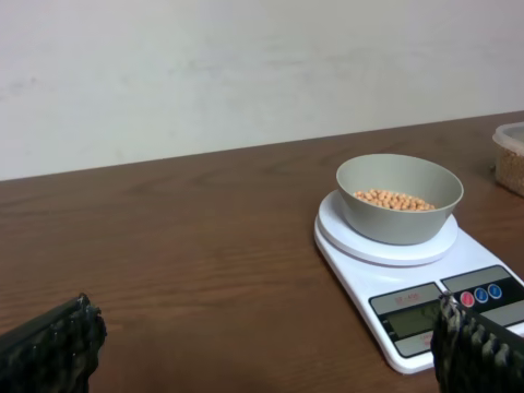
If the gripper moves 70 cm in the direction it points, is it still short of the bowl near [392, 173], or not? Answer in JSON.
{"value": false}
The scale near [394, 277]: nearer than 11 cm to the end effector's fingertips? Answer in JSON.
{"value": false}
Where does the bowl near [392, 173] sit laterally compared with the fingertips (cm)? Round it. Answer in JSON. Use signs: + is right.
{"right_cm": 14}
